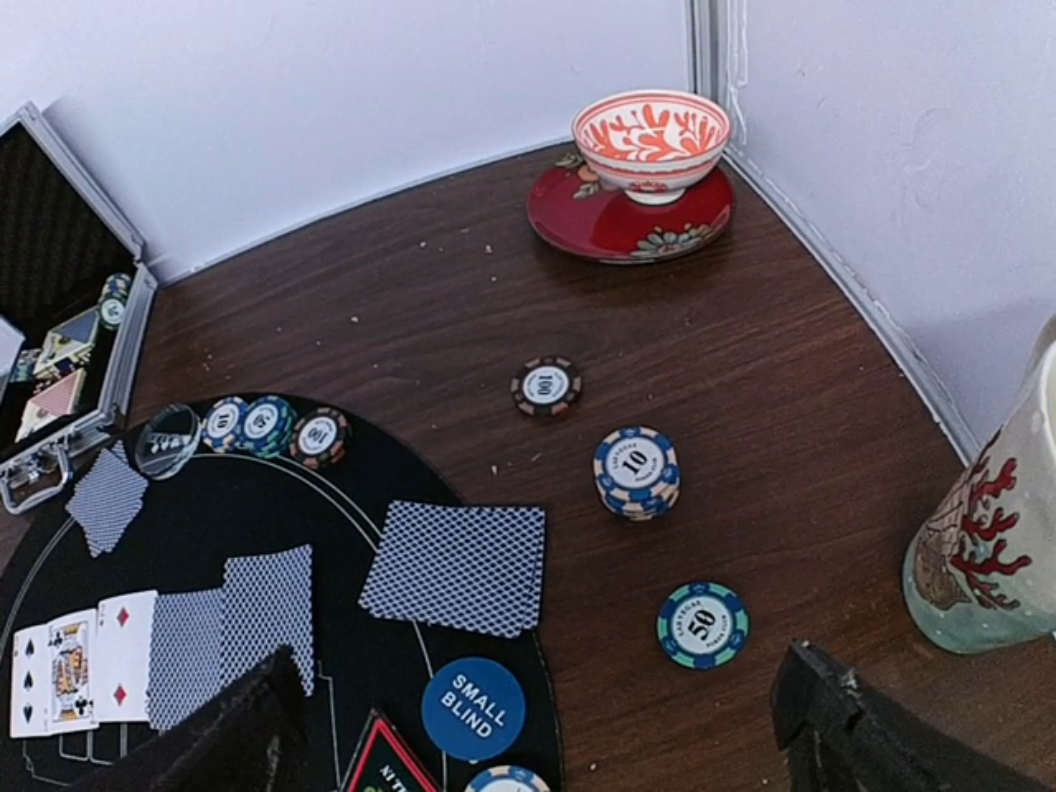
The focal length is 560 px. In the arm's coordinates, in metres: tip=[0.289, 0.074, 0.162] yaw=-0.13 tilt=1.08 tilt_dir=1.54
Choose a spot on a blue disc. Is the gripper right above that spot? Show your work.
Blue disc: pixel (474, 700)
Where the gripper would land: (610, 729)
Error right in the image: about -0.059 m
Error up in the image: about 0.014 m
Image right, in the arm's axes = (cos(yaw), sin(yaw)) = (cos(-0.13), sin(-0.13)) = (0.992, -0.130)
Image up, in the arm's axes = (-sin(yaw), cos(yaw)) = (0.130, 0.992)
Move = error right * image right + error up * image up = -0.059 * (0.992, -0.130) + 0.014 * (0.130, 0.992) = (-0.057, 0.022) m
New position = tip + move = (0.289, 0.074) + (-0.057, 0.022) = (0.232, 0.096) m
Length of the move = sqrt((-0.057)^2 + 0.022^2) = 0.061 m
Lined up (within 0.02 m)? 0.061 >= 0.02, so no
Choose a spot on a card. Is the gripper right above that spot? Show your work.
Card: pixel (122, 617)
Where the gripper would land: (610, 729)
Error right in the image: about -0.303 m
Error up in the image: about 0.039 m
Image right, in the arm's axes = (cos(yaw), sin(yaw)) = (cos(-0.13), sin(-0.13)) = (0.992, -0.130)
Image up, in the arm's axes = (-sin(yaw), cos(yaw)) = (0.130, 0.992)
Move = error right * image right + error up * image up = -0.303 * (0.992, -0.130) + 0.039 * (0.130, 0.992) = (-0.296, 0.078) m
New position = tip + move = (0.289, 0.074) + (-0.296, 0.078) = (-0.007, 0.152) m
Length of the move = sqrt((-0.296)^2 + 0.078^2) = 0.306 m
Lined up (within 0.02 m)? 0.306 >= 0.02, so no
